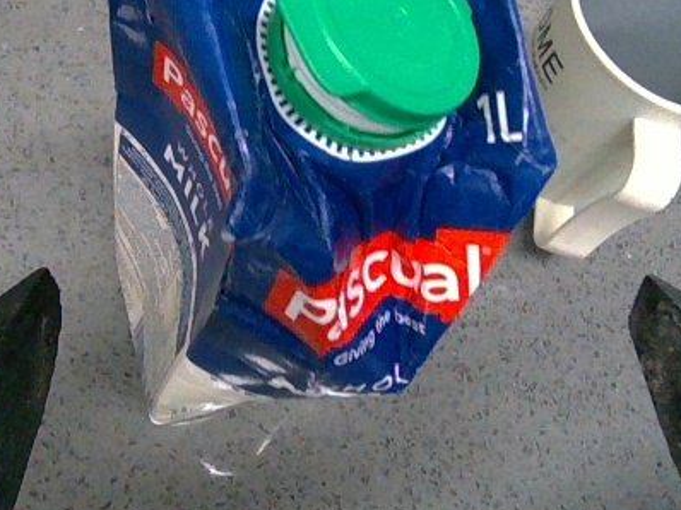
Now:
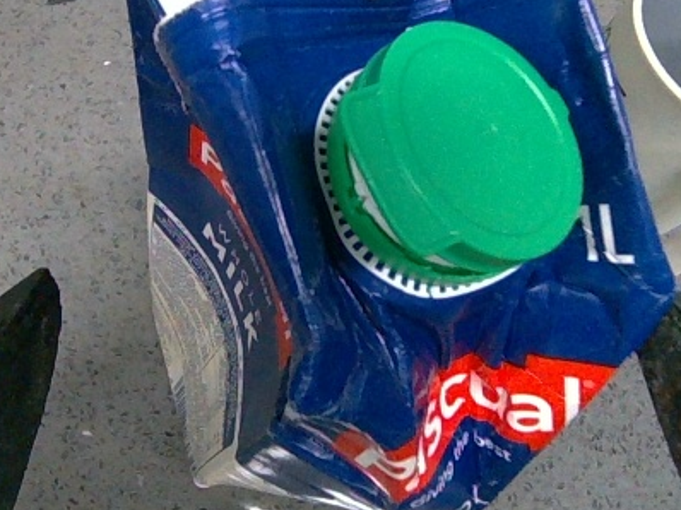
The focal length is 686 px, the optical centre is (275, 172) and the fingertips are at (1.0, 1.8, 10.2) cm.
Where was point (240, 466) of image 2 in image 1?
[190, 363]
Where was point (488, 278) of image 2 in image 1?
[400, 146]
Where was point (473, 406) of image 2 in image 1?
[393, 285]
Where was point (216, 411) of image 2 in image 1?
[171, 330]
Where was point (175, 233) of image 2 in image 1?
[139, 162]
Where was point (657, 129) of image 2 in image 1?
[590, 100]
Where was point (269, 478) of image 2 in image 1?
[216, 368]
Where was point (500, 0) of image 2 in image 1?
out of view
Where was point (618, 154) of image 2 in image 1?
[511, 47]
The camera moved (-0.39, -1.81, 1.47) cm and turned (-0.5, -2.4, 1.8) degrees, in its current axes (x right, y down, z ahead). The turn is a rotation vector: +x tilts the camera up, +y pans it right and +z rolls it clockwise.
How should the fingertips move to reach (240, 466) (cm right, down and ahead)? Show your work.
In image 1: (190, 363)
Lens distortion: small
With the camera's turn undone = (190, 363) rotated by (0.5, 2.4, -1.8) degrees = (225, 358)
Disparity in y = 358 − 466 = -108 px
Pixels from centre = 358 − 172 = 186 px
Depth = (focal length × move down − pixels from centre × move ahead) ÷ disparity = (686 × (-1.81) − 186 × 1.47) ÷ (-108) = (-1241.66 − 273.42) ÷ (-108) = -1515.08 ÷ (-108) = 14.0 cm
Right of the camera = (x − centre x) × depth ÷ focal length = (240 − 275) × 14.0 ÷ 686 = -0.7 cm
Down from the camera = (y − centre y) × depth ÷ focal length = (466 − 172) × 14.0 ÷ 686 = 6.0 cm
Offset = (right, down, depth) − fingertips = (-0.7, 6.0, 14.0) − (1.0, 1.8, 10.2) = (-1.7, 4.2, 3.8) cm
Would closing now pinch that exact spot? no
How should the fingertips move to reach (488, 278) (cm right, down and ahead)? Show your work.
In image 1: (400, 146)
Lens distortion: small
With the camera's turn undone = (400, 146) rotated by (0.5, 2.4, -1.8) degrees = (429, 135)
Disparity in y = 135 − 278 = -143 px
Pixels from centre = 135 − 172 = -37 px
Depth = (focal length × move down − pixels from centre × move ahead) ÷ disparity = (686 × (-1.81) − (-37) × 1.47) ÷ (-143) = (-1241.66 − (-54.39)) ÷ (-143) = -1187.27 ÷ (-143) = 8.3 cm
Right of the camera = (x − centre x) × depth ÷ focal length = (488 − 275) × 8.3 ÷ 686 = 2.6 cm
Down from the camera = (y − centre y) × depth ÷ focal length = (278 − 172) × 8.3 ÷ 686 = 1.3 cm
Offset = (right, down, depth) − fingertips = (2.6, 1.3, 8.3) − (1.0, 1.8, 10.2) = (1.6, -0.5, -1.9) cm
Would closing now pinch that exact spot? maybe
